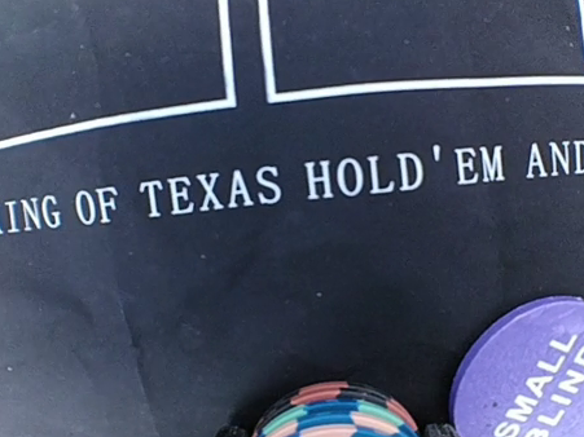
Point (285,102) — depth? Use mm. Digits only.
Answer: 81
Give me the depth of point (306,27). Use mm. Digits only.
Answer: 79
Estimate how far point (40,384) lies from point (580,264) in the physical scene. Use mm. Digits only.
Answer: 131
